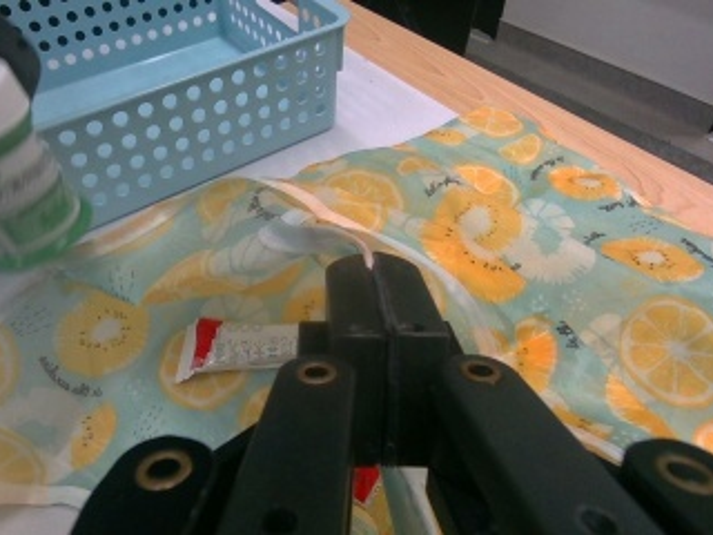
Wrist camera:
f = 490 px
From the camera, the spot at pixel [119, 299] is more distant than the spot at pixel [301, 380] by 17.9 cm.
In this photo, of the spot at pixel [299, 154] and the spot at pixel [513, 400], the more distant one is the spot at pixel [299, 154].
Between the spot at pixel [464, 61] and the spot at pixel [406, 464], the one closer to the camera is the spot at pixel [406, 464].
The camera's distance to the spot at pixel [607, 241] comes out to 27.4 cm.
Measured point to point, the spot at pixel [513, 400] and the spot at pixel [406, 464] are 2.5 cm apart.
